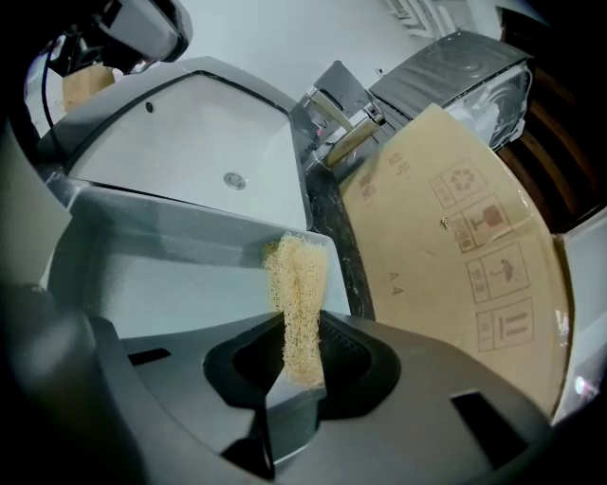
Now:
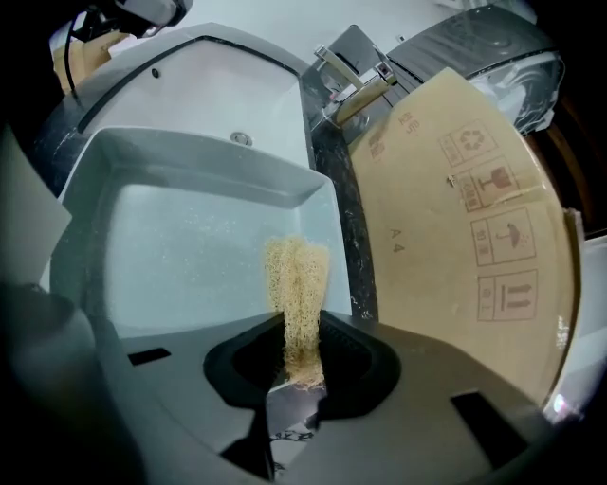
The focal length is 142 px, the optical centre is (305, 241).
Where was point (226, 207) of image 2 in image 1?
[227, 280]
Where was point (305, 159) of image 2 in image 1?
[302, 208]
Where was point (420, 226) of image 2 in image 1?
[417, 269]
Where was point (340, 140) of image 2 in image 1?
[333, 183]
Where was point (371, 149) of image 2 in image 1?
[362, 190]
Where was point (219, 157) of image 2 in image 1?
[218, 230]
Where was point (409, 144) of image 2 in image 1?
[400, 186]
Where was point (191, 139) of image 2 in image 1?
[185, 214]
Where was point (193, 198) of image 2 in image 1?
[191, 272]
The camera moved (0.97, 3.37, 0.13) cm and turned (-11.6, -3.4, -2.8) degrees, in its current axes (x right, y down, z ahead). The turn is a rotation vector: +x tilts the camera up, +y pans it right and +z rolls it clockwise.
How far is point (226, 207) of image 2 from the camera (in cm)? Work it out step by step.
Same point in image 1: (227, 280)
Lens distortion: too large to triangulate
Depth ≈ 10.6 cm
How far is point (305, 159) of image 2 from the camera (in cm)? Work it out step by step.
Same point in image 1: (302, 208)
Lens distortion: too large to triangulate
Depth ≈ 20.6 cm
